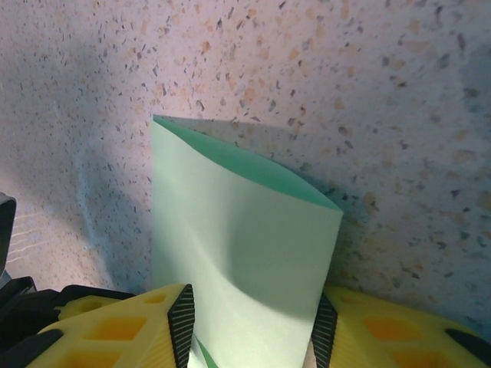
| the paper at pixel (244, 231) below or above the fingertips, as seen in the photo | above |
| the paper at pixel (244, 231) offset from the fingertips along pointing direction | 1 inch |
